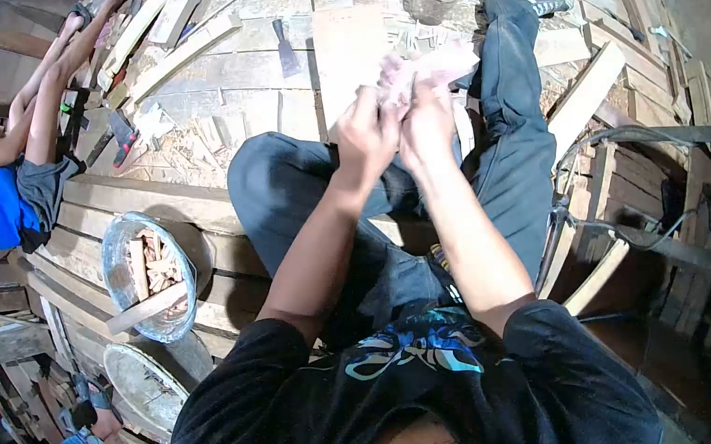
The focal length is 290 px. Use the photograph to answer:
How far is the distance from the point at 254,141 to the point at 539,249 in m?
0.52

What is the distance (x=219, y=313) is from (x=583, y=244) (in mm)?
999

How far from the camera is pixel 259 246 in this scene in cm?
44.3

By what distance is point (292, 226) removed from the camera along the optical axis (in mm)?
423

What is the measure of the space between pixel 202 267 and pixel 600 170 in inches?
41.55

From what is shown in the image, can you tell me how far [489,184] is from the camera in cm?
46.3

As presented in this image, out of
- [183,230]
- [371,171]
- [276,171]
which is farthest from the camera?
[183,230]

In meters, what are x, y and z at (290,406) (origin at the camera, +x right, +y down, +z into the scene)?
(-0.058, 0.158, 0.205)

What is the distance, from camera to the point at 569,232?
0.66 metres

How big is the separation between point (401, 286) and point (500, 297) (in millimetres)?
157

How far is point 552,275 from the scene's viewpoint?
684mm

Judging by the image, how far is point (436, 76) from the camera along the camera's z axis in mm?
306

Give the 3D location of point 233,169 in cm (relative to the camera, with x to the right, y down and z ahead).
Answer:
(-19.1, -7.9, 41.2)

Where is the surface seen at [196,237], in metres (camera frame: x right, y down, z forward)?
(-0.342, 0.036, 0.547)

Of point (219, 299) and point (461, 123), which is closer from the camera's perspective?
point (461, 123)

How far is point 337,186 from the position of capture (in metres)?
0.36

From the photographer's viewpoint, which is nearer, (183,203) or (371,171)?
(371,171)

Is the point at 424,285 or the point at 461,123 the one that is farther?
the point at 461,123

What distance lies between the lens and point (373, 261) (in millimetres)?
446

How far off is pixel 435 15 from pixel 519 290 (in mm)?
673

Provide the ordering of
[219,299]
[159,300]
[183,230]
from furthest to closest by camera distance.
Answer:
1. [219,299]
2. [183,230]
3. [159,300]

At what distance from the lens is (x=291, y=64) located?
620mm

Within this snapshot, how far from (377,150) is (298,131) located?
0.39 m
